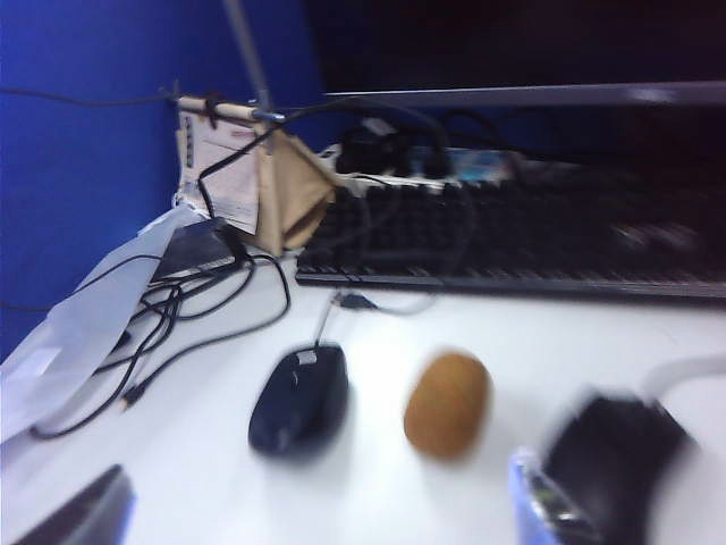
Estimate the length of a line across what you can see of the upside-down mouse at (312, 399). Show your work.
True span ~ 6.2 cm
Opposite edges: (258, 399), (346, 399)
Span in the image = 346 - 258 = 88 px
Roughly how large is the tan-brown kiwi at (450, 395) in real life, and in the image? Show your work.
True span ~ 6.8 cm
Opposite edges: (430, 458), (465, 353)
Span in the image = sqrt((465 - 430)**2 + (458 - 353)**2) = 111 px
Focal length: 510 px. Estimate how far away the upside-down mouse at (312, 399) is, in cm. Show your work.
Depth = focal length * true span / span in the image = 510 * 6.2 / 88 = 35.9 cm
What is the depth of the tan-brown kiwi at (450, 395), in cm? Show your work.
Depth = focal length * true span / span in the image = 510 * 6.8 / 111 = 31.2 cm
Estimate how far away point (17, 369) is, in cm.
46.2
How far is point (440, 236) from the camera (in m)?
0.47
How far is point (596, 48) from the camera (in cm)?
38.6
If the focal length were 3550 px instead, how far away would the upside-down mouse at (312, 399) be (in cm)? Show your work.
Depth = focal length * true span / span in the image = 3550 * 6.2 / 88 = 250.1 cm
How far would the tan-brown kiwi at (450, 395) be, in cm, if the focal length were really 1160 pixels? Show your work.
Depth = focal length * true span / span in the image = 1160 * 6.8 / 111 = 71.1 cm
